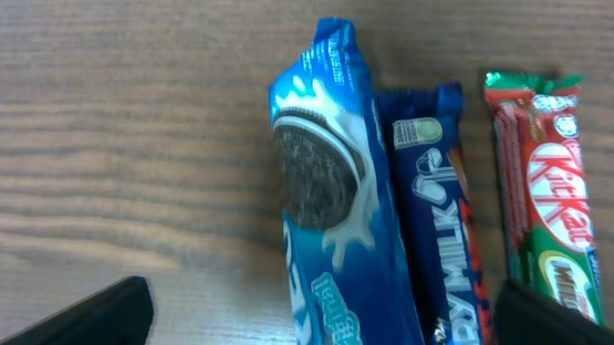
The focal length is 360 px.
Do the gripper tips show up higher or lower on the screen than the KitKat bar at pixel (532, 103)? lower
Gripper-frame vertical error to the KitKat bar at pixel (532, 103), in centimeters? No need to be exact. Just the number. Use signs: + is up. 3
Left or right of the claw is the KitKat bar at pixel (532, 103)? right
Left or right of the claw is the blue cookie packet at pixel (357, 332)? right
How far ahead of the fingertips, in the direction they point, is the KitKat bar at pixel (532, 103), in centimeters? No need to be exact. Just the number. 7
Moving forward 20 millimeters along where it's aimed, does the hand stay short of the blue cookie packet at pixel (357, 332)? no
